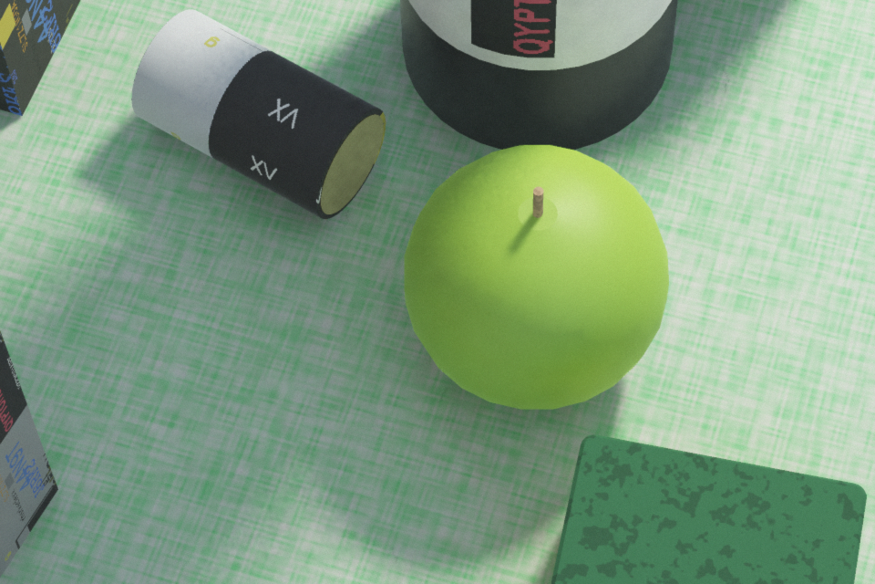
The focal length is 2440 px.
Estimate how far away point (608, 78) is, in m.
0.65
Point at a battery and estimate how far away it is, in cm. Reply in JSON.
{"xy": [258, 113], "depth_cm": 64.0}
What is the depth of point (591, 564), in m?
0.57
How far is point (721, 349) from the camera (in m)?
0.64
